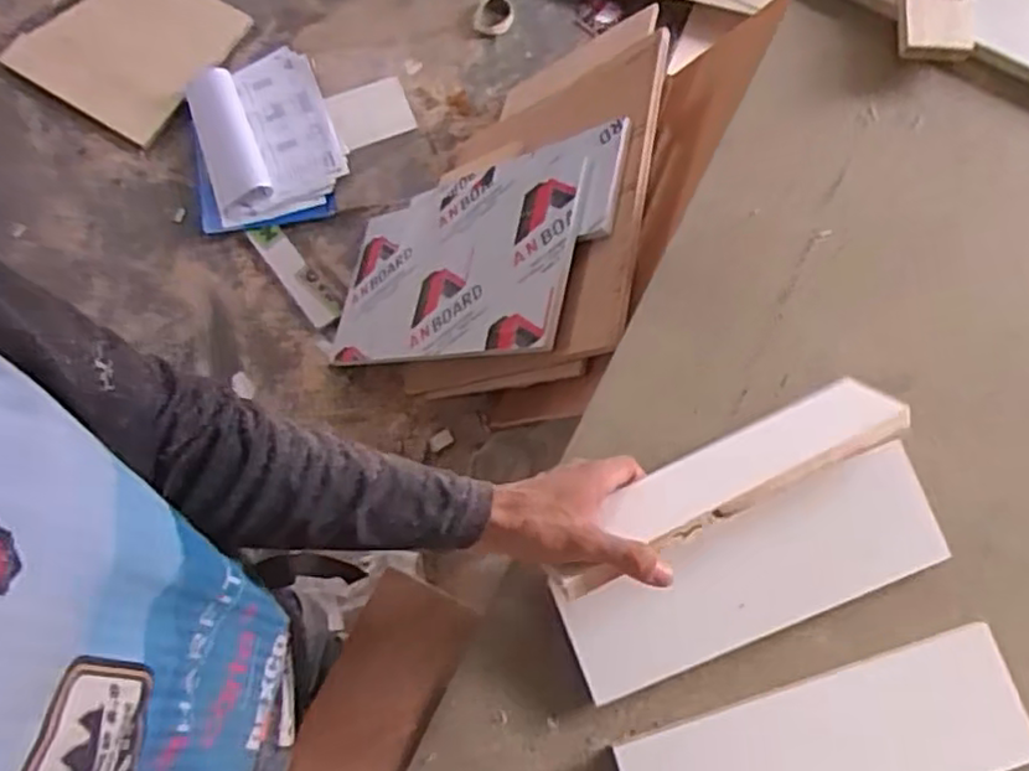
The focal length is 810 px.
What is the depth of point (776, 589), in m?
0.627
